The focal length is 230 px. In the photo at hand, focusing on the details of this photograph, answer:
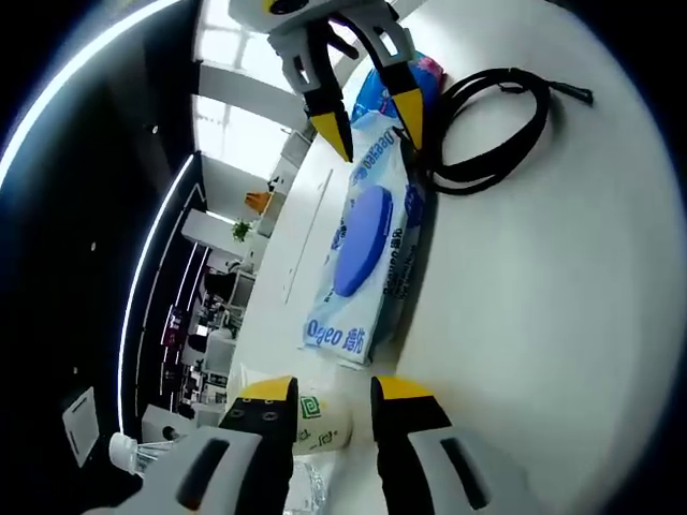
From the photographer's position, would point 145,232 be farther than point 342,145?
Yes

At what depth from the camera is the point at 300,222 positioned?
0.522m

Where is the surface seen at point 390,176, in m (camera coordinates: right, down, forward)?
(0.045, -0.087, 0.188)

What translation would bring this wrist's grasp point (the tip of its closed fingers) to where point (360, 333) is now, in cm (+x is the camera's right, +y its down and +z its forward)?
(1.5, -1.2, 1.8)

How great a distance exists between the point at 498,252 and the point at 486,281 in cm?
1.7

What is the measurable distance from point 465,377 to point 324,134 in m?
0.187

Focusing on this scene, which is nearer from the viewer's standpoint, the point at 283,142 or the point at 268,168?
the point at 283,142

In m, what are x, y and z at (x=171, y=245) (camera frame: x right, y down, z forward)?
(-3.919, -0.660, 4.233)

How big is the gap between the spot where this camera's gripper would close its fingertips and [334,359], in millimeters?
32

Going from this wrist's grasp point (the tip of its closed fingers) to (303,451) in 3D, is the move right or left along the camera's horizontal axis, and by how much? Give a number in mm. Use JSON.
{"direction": "left", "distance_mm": 22}

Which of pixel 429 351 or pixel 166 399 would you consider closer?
pixel 429 351

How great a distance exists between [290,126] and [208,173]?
272.2 centimetres

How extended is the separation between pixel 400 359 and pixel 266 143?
161.10 inches

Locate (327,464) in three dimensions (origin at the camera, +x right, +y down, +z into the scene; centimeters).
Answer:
(-1.0, 16.3, 14.5)

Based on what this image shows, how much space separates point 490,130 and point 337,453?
10.77 inches

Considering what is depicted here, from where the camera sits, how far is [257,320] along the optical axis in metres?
0.610

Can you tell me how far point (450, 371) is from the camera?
0.328ft

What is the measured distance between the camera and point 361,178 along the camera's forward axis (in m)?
0.245

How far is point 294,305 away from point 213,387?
11.400ft

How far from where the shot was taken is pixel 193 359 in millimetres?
2773

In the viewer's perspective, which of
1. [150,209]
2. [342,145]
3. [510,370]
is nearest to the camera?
[510,370]

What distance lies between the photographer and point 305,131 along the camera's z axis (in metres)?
2.452

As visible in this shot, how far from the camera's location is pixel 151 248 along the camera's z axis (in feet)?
11.108

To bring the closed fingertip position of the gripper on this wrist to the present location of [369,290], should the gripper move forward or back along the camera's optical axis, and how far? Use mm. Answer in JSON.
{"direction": "forward", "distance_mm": 33}

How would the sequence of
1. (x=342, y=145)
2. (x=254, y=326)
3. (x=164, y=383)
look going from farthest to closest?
1. (x=164, y=383)
2. (x=254, y=326)
3. (x=342, y=145)

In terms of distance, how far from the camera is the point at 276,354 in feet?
1.150

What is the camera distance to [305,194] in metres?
0.612
